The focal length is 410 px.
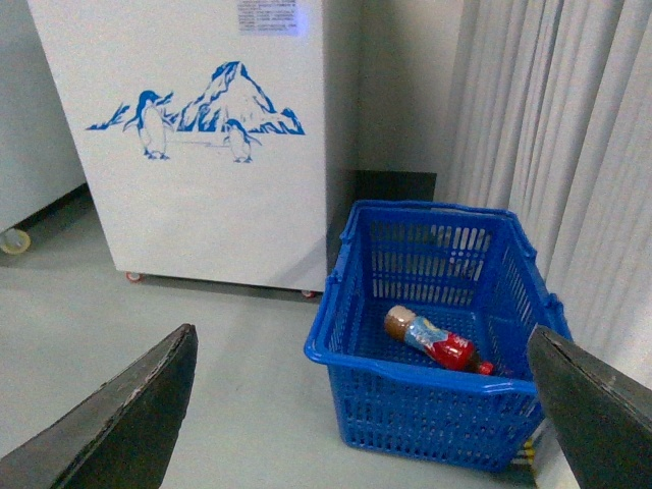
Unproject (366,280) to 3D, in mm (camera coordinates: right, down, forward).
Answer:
(84, 66, 857)

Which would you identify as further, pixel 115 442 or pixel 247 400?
pixel 247 400

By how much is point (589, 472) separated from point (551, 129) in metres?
0.593

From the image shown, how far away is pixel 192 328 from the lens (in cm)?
9.9

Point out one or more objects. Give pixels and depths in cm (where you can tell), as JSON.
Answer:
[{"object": "drink", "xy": [437, 340], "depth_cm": 72.3}, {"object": "blue basket", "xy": [408, 366]}]

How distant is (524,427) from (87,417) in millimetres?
556

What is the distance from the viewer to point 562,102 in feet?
1.762

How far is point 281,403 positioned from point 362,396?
0.229 m

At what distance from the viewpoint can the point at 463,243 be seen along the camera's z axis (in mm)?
794

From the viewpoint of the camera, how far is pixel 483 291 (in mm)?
828

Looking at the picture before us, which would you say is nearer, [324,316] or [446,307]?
[324,316]

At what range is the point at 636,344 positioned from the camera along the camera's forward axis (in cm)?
41.4

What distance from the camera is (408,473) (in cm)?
62.6

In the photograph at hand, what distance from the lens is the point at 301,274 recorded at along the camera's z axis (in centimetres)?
88.0

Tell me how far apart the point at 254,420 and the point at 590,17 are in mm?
757

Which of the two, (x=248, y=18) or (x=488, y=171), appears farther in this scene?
(x=488, y=171)

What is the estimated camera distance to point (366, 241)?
2.703 ft

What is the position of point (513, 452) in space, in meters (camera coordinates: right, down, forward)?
(0.255, 0.277, 0.547)
